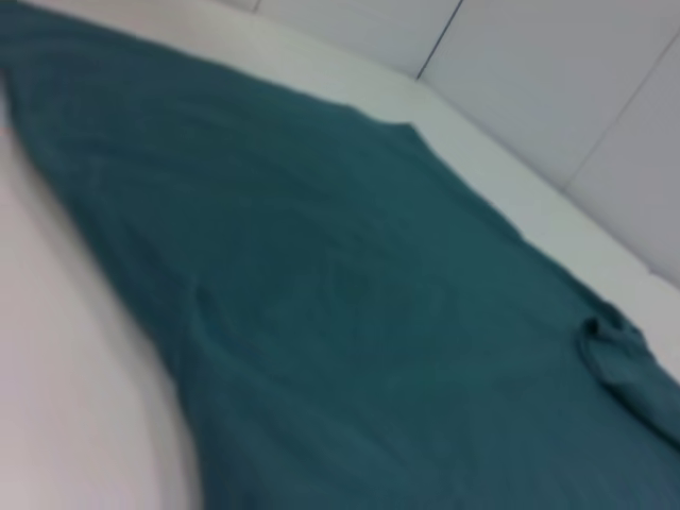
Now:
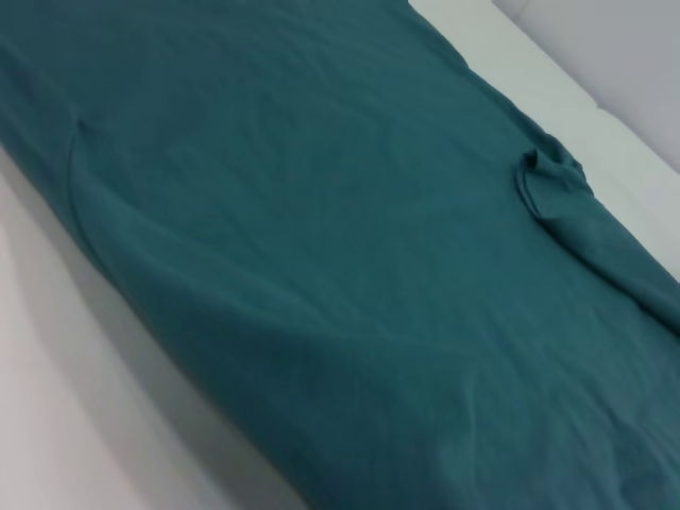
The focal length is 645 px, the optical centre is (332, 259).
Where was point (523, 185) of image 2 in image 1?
[586, 350]
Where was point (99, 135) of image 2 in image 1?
[209, 299]
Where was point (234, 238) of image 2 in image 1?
[323, 394]
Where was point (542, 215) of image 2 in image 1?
[607, 380]
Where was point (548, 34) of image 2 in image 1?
[596, 205]
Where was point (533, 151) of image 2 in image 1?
[594, 317]
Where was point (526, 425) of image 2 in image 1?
out of view
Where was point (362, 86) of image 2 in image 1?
[428, 254]
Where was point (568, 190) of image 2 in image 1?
[631, 356]
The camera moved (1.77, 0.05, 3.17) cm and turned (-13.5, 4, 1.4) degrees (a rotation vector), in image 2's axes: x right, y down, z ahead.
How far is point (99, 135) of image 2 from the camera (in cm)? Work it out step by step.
Same point in image 1: (209, 299)
Lens distortion: small
Without the rotation = (209, 299) rotated by (13.5, -4, -1.4) degrees = (159, 149)
Shift in x = 159 − 99 = 60 px
Pixels from centre = 159 − 332 = -173 px
Depth = (focal length × move right − pixels from centre × move ahead) / shift = (645 × 1.77 − (-173) × 3.17) / 60 = (1141.65 − (-548.41)) / 60 = 1690.06 / 60 = 28.2 cm
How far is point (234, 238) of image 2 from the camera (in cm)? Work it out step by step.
Same point in image 1: (323, 394)
Lens distortion: small
Without the rotation = (323, 394) rotated by (13.5, -4, -1.4) degrees = (280, 241)
Shift in x = 280 − 234 = 46 px
Pixels from centre = 280 − 332 = -52 px
Depth = (focal length × move right − pixels from centre × move ahead) / shift = (645 × 1.77 − (-52) × 3.17) / 46 = (1141.65 − (-164.84)) / 46 = 1306.49 / 46 = 28.4 cm
